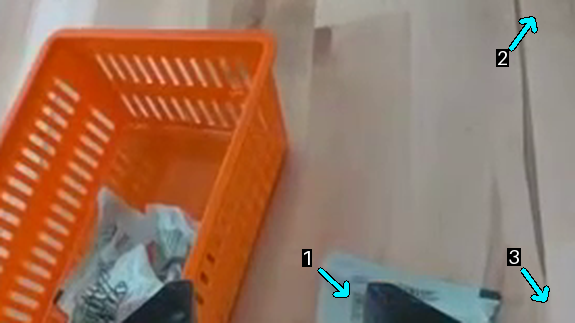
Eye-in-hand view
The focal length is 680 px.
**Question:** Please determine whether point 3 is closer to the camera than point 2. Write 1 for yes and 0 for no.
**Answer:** 1

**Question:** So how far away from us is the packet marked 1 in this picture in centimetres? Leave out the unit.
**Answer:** 24.1

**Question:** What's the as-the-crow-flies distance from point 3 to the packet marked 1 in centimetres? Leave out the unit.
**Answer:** 6.4

